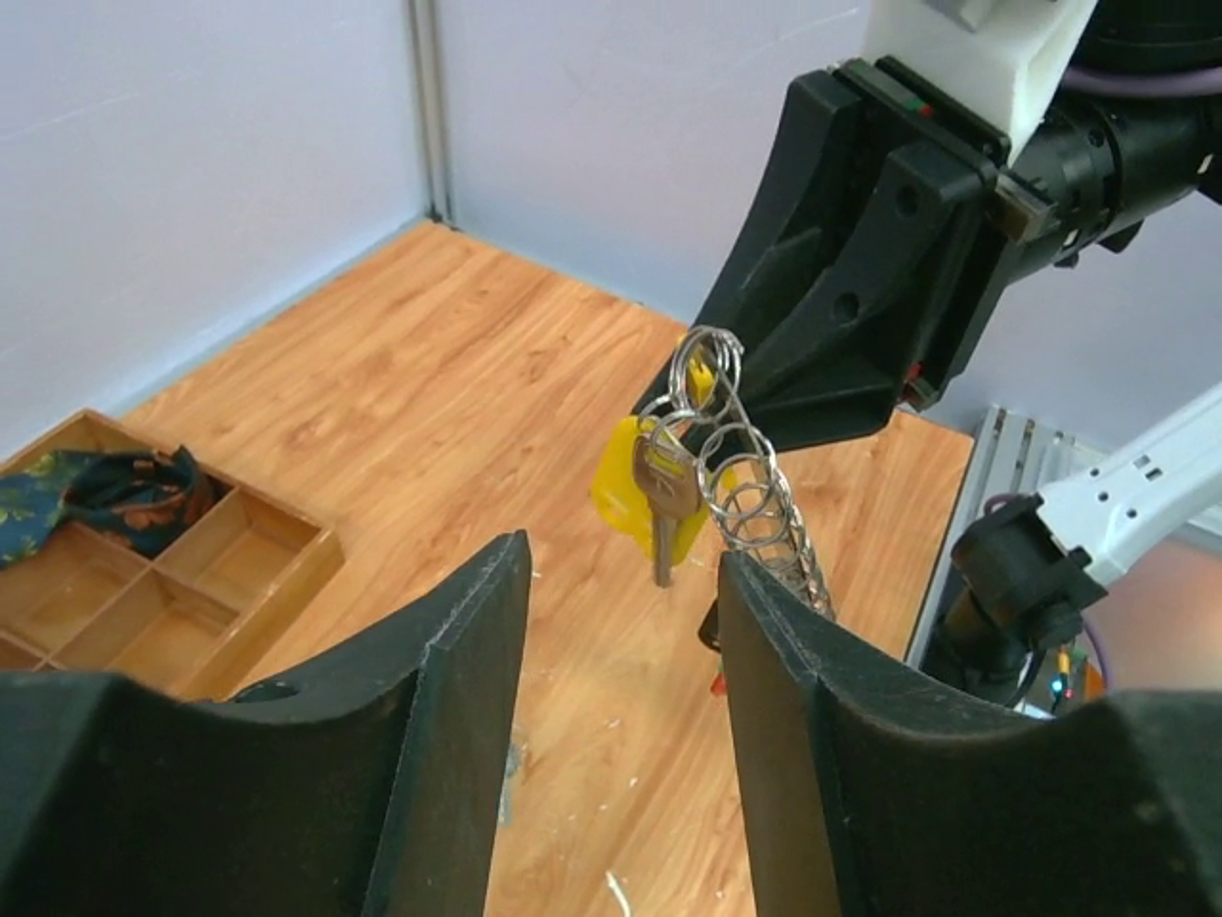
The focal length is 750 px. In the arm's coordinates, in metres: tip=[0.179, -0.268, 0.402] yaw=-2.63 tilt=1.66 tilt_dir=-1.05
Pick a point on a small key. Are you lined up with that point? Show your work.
Small key: pixel (663, 478)
Spot straight below the gripper: below the picture
Gap right in the picture ~ 0.011 m
Gap up in the picture ~ 0.043 m
Picture right, in the arm's axes = (cos(yaw), sin(yaw)) = (cos(-2.63), sin(-2.63)) = (-0.872, -0.490)
Picture up, in the arm's axes = (-sin(yaw), cos(yaw)) = (0.490, -0.872)
Move = gap right * picture right + gap up * picture up = 0.011 * (-0.872, -0.490) + 0.043 * (0.490, -0.872) = (0.011, -0.043) m
Goal = tip + move = (0.179, -0.268) + (0.011, -0.043) = (0.190, -0.311) m
Length of the move = sqrt(0.011**2 + (-0.043)**2) = 0.044 m
Lined up (within 0.02 m)? 0.044 >= 0.02, so no
